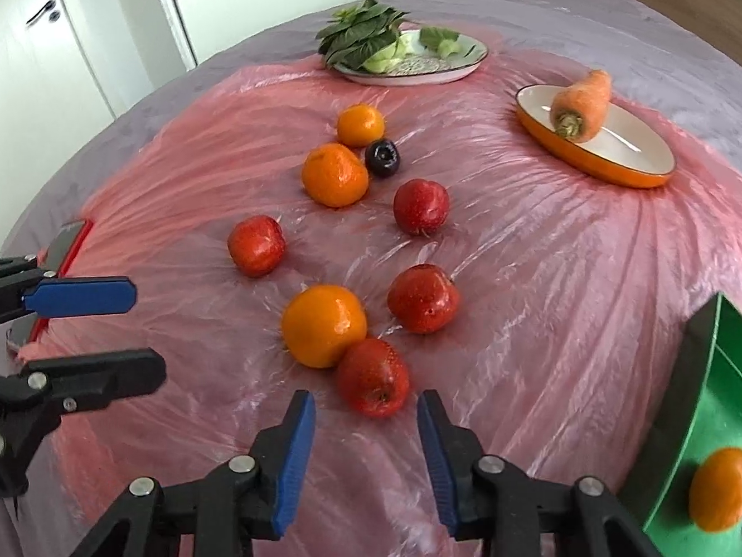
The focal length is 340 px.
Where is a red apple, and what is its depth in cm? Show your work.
Location: (373, 378)
Edges: (347, 349), (398, 410)
Apparent size = sqrt((398 - 347)^2 + (410 - 349)^2) = 80 px
Real size: about 3.4 cm
Depth = focal length * real size / apparent size = 340 * 3.4 / 80 = 14.4 cm
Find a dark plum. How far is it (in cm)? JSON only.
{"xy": [382, 158], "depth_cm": 22.1}
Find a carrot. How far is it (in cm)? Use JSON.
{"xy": [596, 129], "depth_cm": 21.3}
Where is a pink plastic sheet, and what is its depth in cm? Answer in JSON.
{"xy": [571, 282], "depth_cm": 15.9}
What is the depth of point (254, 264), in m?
0.187
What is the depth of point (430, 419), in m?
0.097
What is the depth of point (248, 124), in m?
0.269
